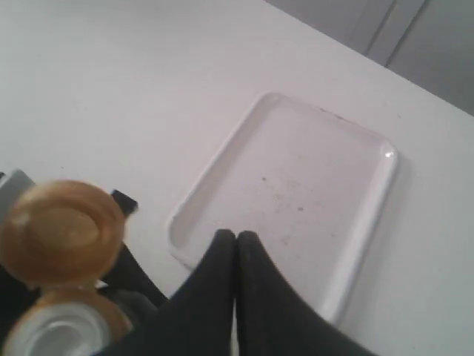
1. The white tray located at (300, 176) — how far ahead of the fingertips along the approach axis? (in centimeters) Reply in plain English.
The along-axis distance from the fingertips to the white tray located at (300, 176) works out to 30 cm.
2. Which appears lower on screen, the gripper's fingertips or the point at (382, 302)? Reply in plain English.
The point at (382, 302) is lower in the camera image.
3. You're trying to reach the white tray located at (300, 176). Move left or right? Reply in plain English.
Relative to my fingers, the white tray located at (300, 176) is on my right.
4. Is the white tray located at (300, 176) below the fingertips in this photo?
No.
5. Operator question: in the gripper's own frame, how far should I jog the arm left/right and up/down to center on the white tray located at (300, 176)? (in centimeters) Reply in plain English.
In gripper coordinates, pointing the fingers straight at the white tray located at (300, 176) calls for a shift of 8 cm to the right and 10 cm down.
